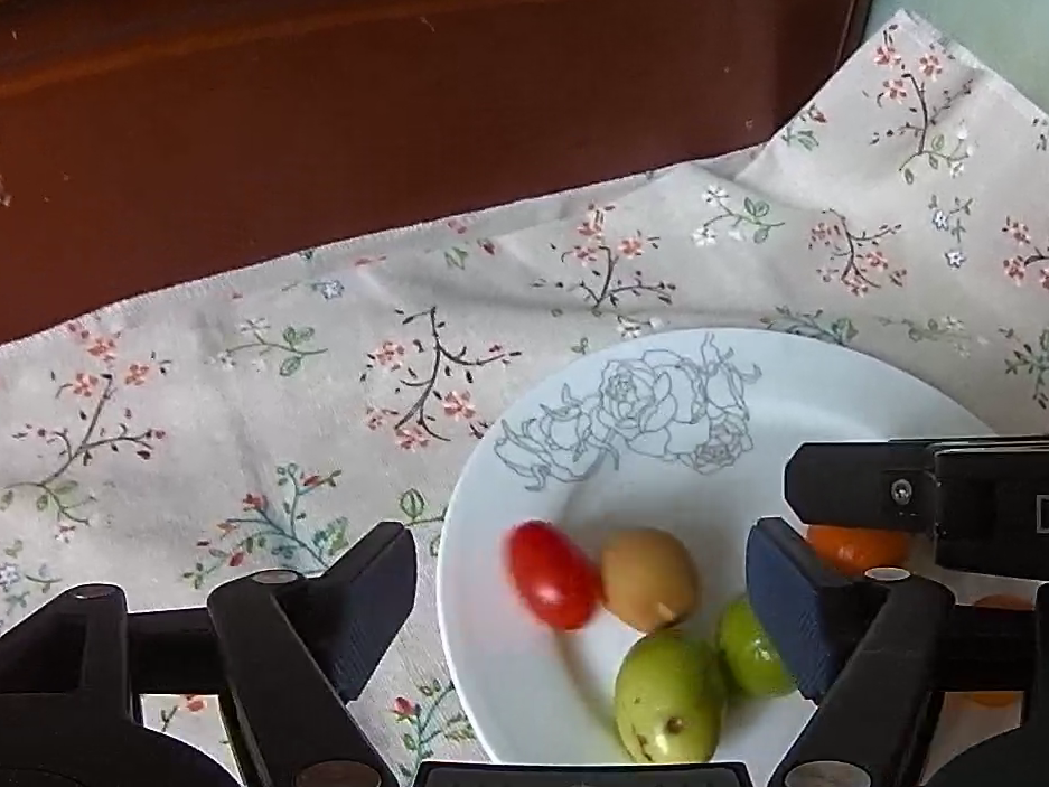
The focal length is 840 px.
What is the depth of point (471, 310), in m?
0.296
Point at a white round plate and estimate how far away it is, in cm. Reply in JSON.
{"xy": [829, 380], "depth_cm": 28.9}
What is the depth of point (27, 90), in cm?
20.5
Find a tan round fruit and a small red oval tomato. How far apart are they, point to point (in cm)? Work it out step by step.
Tan round fruit: pixel (649, 577), depth ≈ 21.1 cm
Small red oval tomato: pixel (552, 574), depth ≈ 21.3 cm
Difference in the image plane ≈ 2.5 cm
Depth difference = 21.3 - 21.1 = 0.2 cm
Distance = √(difference in the image plane² + depth difference²) = √(2.5² + 0.2²) = 2.5 cm
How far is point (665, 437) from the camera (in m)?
0.269
